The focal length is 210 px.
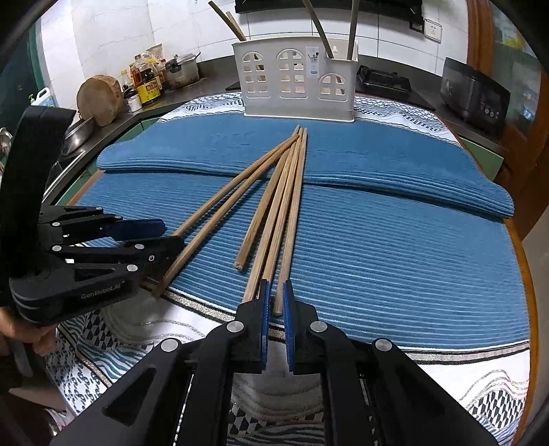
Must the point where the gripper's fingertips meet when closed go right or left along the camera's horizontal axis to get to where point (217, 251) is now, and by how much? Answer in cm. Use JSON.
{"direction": "left", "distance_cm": 4.7}

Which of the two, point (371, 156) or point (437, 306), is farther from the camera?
point (371, 156)

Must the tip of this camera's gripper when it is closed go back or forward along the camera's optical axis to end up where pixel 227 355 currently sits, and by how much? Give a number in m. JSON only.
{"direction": "back", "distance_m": 0.065}

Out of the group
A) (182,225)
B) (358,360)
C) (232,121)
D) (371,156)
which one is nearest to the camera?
(358,360)

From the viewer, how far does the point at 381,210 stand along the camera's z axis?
0.178 m

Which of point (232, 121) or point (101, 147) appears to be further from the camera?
point (101, 147)

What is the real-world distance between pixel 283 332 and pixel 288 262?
51mm

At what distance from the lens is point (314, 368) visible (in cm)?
6.6

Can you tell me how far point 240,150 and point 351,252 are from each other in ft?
0.606

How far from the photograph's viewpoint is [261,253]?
0.155 m

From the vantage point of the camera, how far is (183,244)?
6.60 inches

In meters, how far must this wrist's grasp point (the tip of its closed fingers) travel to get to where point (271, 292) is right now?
0.011

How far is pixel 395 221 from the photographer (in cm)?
16.9

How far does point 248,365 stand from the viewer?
0.217 feet

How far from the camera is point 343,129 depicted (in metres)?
0.271

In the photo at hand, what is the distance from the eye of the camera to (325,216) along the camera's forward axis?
0.179 metres

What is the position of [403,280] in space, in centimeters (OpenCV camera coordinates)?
(9.7, 3.5, 13.5)

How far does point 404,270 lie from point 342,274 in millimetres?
52

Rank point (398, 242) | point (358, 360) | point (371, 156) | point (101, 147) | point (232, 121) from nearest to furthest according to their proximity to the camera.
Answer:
point (358, 360) < point (398, 242) < point (371, 156) < point (232, 121) < point (101, 147)

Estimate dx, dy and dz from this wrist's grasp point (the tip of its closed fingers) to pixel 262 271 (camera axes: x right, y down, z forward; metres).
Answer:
(-0.009, -0.009, 0.021)

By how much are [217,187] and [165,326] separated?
150 mm

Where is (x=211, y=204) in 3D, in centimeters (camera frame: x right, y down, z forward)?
(-5.8, -2.7, 19.3)

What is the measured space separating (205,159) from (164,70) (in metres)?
1.030

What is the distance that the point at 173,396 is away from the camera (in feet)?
0.157

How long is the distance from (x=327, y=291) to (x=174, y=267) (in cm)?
11.8

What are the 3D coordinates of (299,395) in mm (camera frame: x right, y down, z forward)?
(15, 95, 97)

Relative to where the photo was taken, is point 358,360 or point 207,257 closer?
point 358,360
